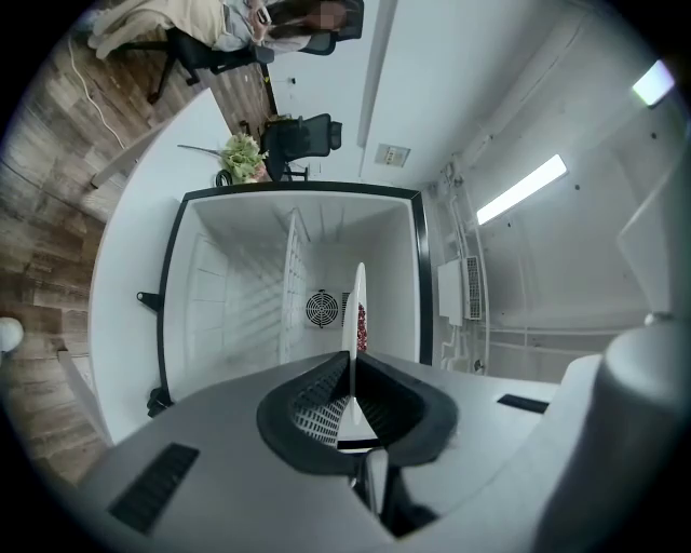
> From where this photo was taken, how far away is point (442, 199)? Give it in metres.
2.69 meters.
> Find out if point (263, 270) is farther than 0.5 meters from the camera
No.
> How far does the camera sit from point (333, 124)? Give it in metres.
1.37 meters.
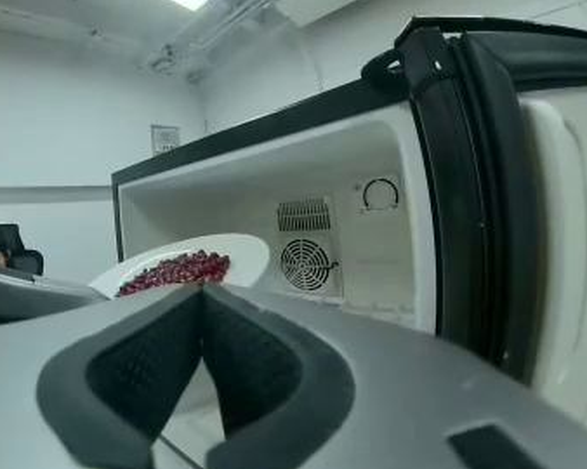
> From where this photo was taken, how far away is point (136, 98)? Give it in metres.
2.27 meters.
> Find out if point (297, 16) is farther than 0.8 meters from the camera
Yes.
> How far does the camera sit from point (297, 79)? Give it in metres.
2.45 meters.
